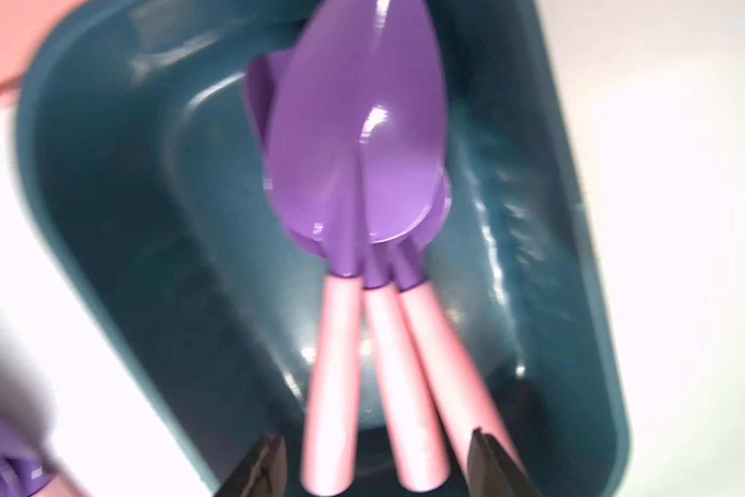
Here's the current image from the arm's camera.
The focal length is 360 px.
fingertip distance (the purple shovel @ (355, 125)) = 10.0 cm
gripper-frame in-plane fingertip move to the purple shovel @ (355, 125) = left 0.8 cm, up 6.6 cm
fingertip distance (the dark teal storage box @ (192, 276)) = 11.9 cm
